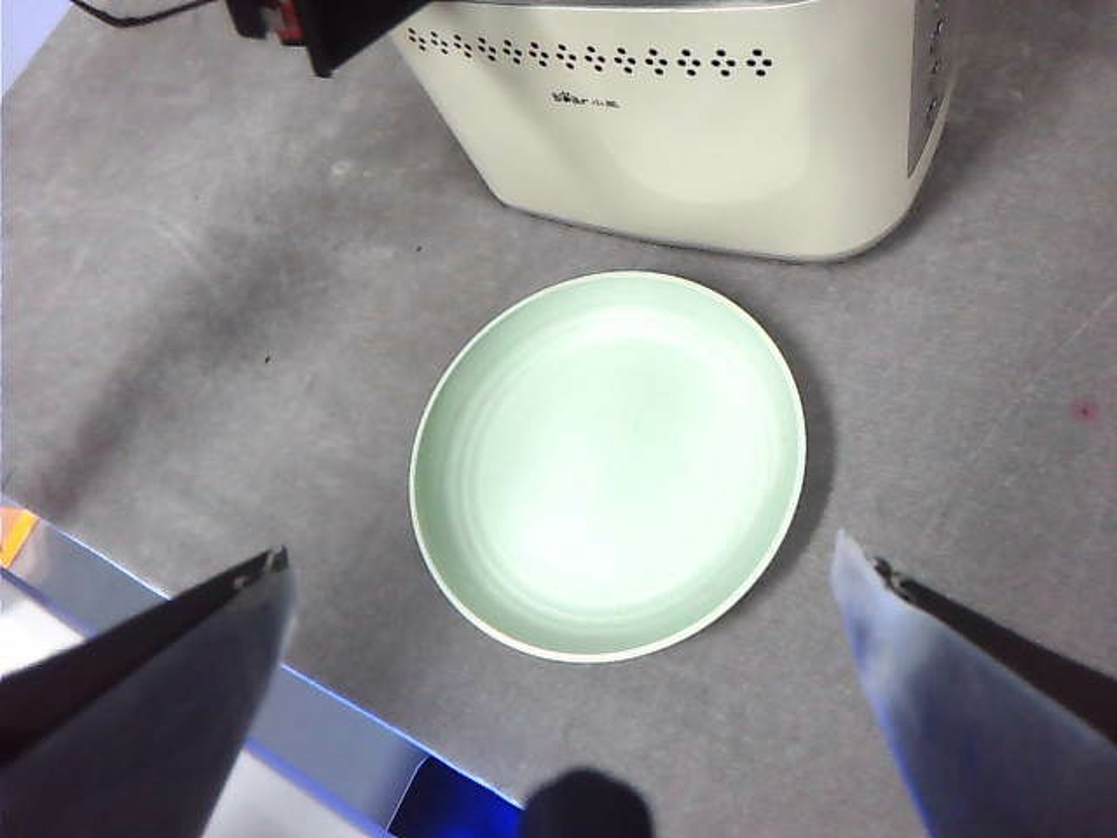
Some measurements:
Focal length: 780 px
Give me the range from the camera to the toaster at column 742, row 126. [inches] roughly 12.5 inches
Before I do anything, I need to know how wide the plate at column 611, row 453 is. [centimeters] roughly 19.7 centimeters
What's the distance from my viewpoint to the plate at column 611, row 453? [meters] roughly 0.403 meters
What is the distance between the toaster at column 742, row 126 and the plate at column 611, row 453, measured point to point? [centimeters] roughly 16.7 centimeters
